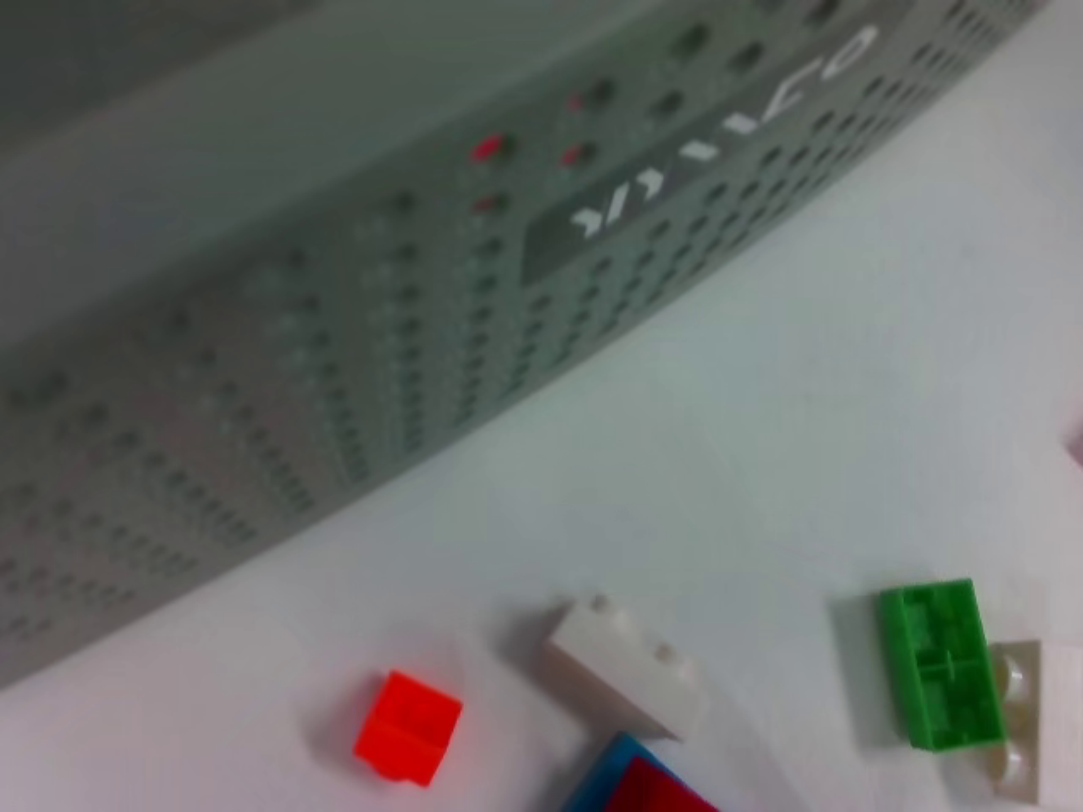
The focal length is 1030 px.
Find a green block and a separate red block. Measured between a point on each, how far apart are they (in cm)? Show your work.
Green block: pixel (934, 638), depth ≈ 20.8 cm
Separate red block: pixel (403, 740), depth ≈ 18.7 cm
Gap across the image ≈ 10.5 cm
Depth gap = 20.8 - 18.7 = 2.1 cm
Total distance = sqrt(gap across the image^2 + depth gap^2) = sqrt(10.5^2 + 2.1^2) = 10.7 cm
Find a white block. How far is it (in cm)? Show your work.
Position in the image: (640, 677)
Edges: (563, 622), (696, 723)
Apparent size = sqrt((696 - 563)^2 + (723 - 622)^2) = 167 px
True size ≈ 3.1 cm
Depth = focal length * true size / apparent size = 1030 * 3.1 / 167 = 19.1 cm
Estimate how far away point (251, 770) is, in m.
0.196
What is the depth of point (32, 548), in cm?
11.4
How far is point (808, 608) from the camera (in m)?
0.216
